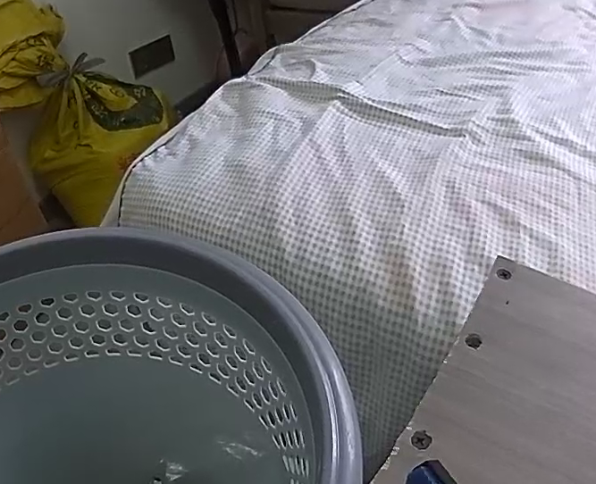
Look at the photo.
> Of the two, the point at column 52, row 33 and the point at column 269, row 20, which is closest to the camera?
The point at column 52, row 33 is closest.
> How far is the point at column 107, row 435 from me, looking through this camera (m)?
The depth is 0.355m.
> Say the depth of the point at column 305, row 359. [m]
Roughly 0.216m from the viewpoint.
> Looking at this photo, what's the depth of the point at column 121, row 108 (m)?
Estimated at 1.220m.
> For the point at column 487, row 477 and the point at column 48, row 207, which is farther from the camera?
the point at column 48, row 207
